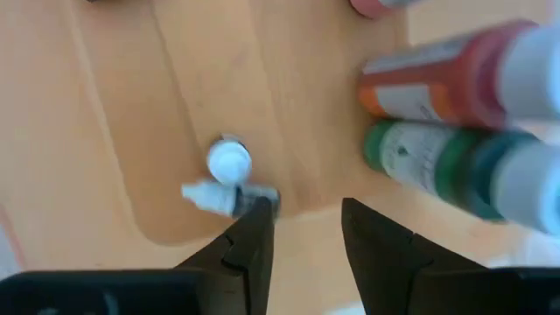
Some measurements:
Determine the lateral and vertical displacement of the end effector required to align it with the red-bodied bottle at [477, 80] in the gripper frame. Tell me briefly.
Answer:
5.1 centimetres right and 4.8 centimetres up, roughly.
